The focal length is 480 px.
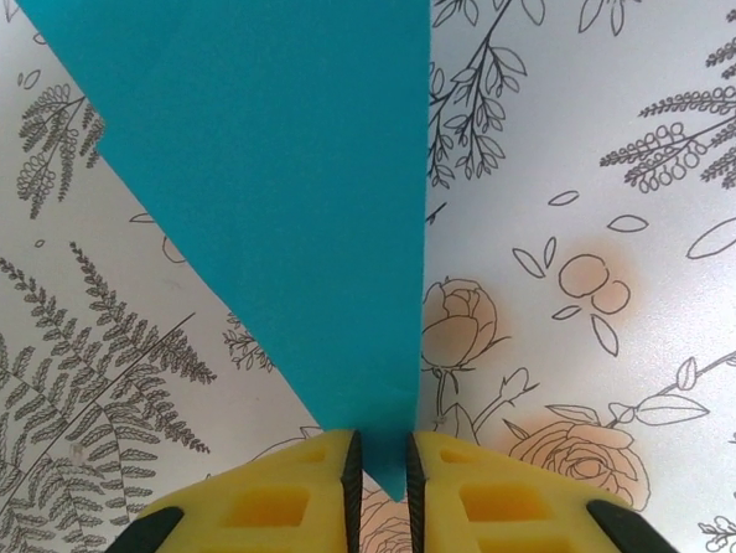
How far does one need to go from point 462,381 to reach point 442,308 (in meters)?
0.02

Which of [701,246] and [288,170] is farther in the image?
[288,170]

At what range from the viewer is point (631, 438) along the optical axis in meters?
0.09

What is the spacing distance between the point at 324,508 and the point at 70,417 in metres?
0.10

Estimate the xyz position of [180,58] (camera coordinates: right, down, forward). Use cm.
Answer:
(-4.2, -4.9, 10.8)

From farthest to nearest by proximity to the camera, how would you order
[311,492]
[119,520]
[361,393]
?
[119,520]
[361,393]
[311,492]

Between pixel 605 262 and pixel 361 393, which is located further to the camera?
pixel 361 393

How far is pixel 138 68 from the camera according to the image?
0.11m

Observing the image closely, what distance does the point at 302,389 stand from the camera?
11.3 cm

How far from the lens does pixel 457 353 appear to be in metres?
0.10

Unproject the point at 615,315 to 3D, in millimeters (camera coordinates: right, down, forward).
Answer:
(46, 7, 90)

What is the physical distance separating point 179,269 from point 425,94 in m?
0.07

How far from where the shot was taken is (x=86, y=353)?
12.5 centimetres

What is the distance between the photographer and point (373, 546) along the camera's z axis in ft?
0.36

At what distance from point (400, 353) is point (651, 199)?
5.6 cm

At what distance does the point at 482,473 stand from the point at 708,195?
6.2 cm

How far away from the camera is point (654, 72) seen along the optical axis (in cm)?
8.2

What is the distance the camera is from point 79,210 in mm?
118

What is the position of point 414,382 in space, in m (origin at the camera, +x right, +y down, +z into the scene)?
(0.010, 0.023, 0.103)

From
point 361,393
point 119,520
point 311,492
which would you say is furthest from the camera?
point 119,520

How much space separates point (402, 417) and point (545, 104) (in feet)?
0.23

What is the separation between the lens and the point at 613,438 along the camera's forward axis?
0.306 ft

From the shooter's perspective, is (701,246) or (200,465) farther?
(200,465)
